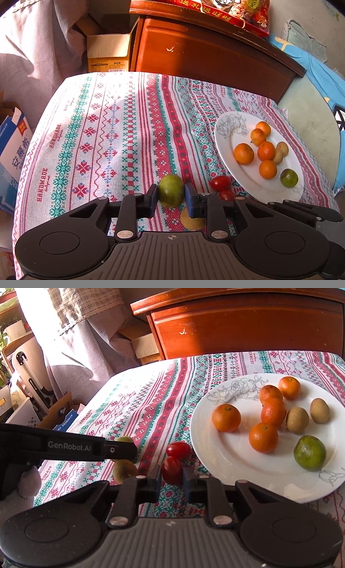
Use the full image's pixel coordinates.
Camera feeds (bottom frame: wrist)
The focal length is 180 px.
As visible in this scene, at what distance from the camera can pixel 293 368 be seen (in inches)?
9.82

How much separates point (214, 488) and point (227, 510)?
2.0 centimetres

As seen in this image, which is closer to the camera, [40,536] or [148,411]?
[40,536]

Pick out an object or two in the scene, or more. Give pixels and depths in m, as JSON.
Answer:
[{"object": "red tomatoes", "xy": [178, 450], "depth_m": 0.177}, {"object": "wooden cabinet", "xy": [244, 330], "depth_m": 0.289}]

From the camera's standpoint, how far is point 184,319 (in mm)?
313

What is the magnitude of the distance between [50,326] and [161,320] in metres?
0.40

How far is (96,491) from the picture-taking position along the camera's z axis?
76 mm

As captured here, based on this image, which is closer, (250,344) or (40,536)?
(40,536)

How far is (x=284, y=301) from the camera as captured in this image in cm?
21.2

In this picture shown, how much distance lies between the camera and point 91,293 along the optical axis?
1.281ft

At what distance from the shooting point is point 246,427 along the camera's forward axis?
0.604 ft

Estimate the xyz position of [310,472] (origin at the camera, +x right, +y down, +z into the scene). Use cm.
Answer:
(12.2, 3.9, 11.6)

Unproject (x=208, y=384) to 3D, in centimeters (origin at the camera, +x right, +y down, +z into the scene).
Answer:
(5.7, -6.9, 27.1)

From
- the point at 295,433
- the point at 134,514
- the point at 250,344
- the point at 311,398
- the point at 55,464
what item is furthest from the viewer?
the point at 250,344

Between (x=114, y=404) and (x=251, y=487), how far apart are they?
0.984ft

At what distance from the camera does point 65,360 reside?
1.610 ft

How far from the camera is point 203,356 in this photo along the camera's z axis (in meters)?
0.33

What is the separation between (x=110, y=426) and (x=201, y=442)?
0.15 m
